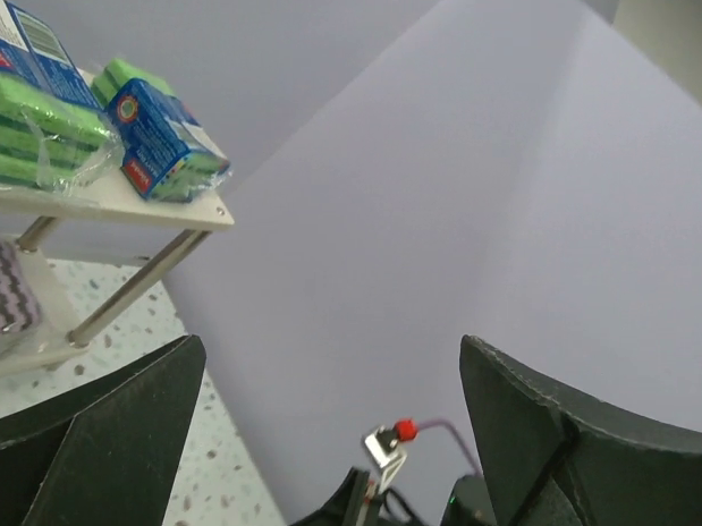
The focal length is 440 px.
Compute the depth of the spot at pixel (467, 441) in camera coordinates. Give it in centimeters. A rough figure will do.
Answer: 71 centimeters
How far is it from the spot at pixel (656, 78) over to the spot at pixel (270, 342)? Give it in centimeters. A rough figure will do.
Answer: 79 centimeters
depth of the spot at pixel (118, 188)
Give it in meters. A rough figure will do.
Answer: 0.39 meters
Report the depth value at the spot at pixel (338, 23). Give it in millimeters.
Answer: 719 millimeters
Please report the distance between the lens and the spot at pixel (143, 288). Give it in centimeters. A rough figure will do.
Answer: 56 centimeters
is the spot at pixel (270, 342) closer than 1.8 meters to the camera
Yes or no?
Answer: Yes
